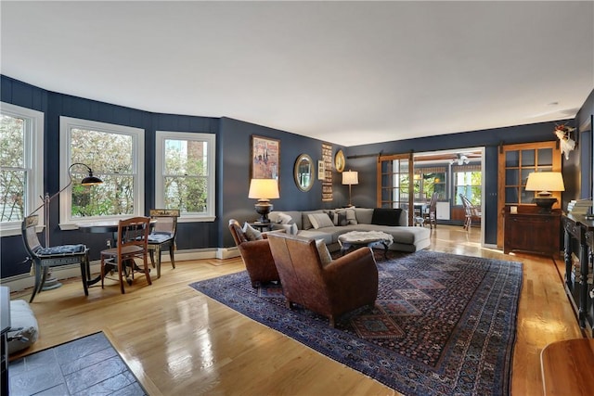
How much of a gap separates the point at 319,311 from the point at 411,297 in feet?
3.89

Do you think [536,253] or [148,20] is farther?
[536,253]

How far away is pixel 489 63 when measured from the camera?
8.77 feet

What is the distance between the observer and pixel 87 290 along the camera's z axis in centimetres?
310

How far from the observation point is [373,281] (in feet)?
8.39

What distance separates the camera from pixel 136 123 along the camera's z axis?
4.30m

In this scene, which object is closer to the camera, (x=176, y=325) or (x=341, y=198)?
(x=176, y=325)

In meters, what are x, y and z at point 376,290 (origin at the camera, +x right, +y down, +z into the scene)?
(0.75, 0.88, 2.63)

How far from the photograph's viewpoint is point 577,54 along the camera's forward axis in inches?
98.7

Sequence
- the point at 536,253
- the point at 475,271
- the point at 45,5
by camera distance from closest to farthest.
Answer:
the point at 45,5 → the point at 475,271 → the point at 536,253

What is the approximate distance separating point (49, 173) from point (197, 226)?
79.9 inches

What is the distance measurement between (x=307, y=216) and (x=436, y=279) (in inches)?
102

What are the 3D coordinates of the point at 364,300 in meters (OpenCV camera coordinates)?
(0.61, 0.92, 2.52)

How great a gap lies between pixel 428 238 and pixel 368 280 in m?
3.71

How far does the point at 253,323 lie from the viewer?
2.43 m

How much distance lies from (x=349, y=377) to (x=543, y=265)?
425 cm

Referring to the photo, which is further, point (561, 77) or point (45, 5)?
point (561, 77)

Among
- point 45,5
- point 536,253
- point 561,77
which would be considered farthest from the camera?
point 536,253

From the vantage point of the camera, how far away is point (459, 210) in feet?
31.1

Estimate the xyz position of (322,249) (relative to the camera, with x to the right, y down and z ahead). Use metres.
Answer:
(0.22, 0.44, 2.35)

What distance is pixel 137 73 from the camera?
2961 millimetres

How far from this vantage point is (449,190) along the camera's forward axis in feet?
32.2

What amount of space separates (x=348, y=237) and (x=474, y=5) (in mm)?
3106
